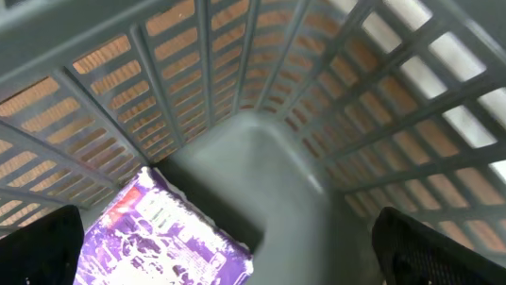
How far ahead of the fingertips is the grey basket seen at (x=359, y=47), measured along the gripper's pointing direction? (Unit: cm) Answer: Projected onto the approach axis, the distance from the fingertips to the grey basket seen at (x=359, y=47) comes to 12.4 centimetres.
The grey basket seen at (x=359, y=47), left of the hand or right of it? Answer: Relative to the end effector, the grey basket seen at (x=359, y=47) falls on the right.
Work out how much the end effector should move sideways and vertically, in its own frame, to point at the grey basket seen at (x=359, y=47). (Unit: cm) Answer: To center the grey basket seen at (x=359, y=47) on the tool axis, the gripper moves 8.6 centimetres right and 2.5 centimetres up.
